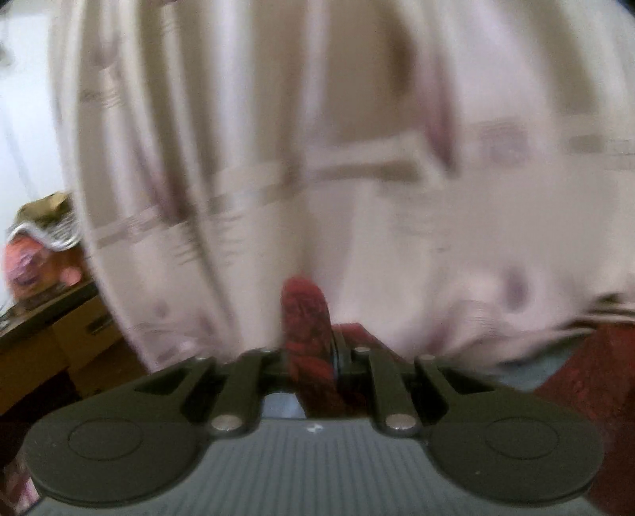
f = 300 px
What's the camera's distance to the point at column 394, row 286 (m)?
Looks like 0.354 m.
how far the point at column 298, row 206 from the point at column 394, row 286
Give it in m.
I get 0.215 m.
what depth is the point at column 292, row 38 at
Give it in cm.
Approximately 37.3 cm.
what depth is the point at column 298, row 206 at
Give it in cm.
Somewhere near 48.2 cm.
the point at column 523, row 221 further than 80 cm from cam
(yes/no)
no
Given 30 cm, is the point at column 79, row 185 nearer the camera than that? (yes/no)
no
